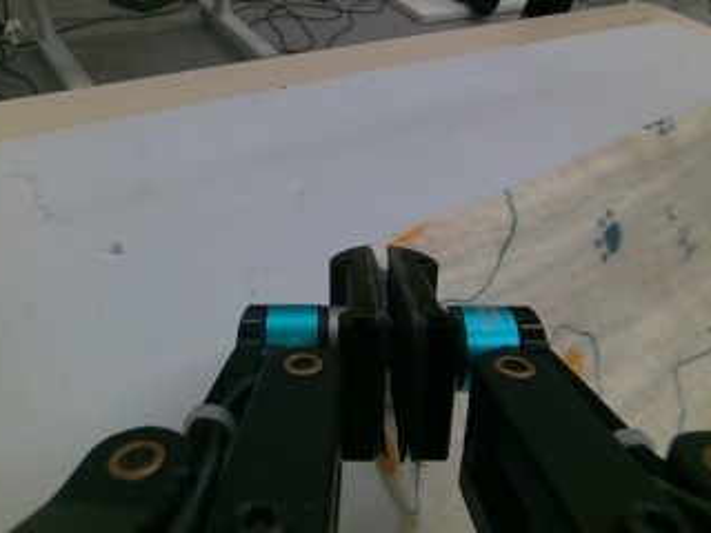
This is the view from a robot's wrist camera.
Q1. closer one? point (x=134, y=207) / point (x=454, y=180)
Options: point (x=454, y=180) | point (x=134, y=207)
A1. point (x=134, y=207)

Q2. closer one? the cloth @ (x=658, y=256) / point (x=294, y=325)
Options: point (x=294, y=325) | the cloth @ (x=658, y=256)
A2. point (x=294, y=325)

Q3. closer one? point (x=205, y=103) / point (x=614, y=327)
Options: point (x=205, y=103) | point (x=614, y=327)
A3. point (x=614, y=327)

